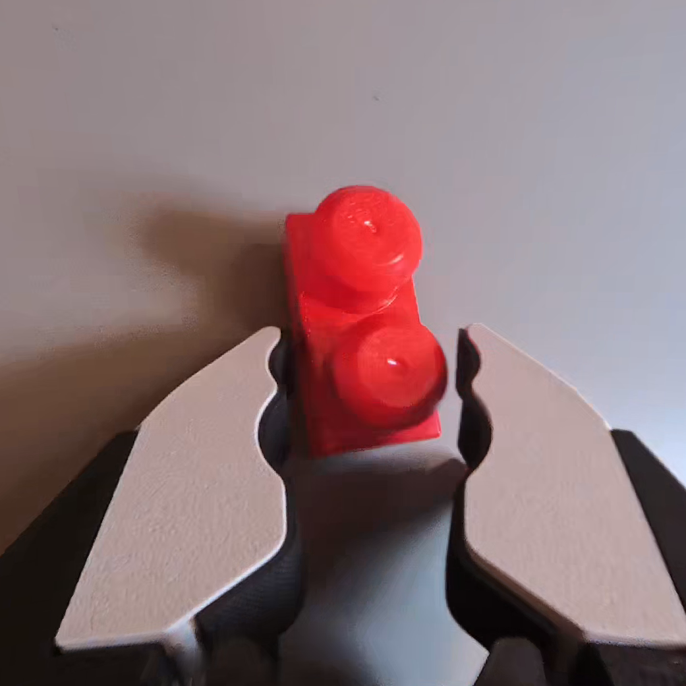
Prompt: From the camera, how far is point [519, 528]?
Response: Close to 0.072 meters.

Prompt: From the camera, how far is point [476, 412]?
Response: Close to 0.097 meters.

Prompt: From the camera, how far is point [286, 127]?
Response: Close to 0.172 meters.

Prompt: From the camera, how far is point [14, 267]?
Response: Close to 0.147 meters.

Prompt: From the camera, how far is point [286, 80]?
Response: Close to 0.177 meters.

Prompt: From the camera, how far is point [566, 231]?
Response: Close to 0.179 meters.

